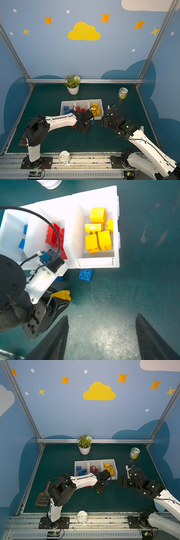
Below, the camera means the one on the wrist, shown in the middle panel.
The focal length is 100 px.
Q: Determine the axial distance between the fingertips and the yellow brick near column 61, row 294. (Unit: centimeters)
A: 13.3 centimeters along the approach axis.
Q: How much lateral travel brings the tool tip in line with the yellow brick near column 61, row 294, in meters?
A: Maybe 0.093 meters left.
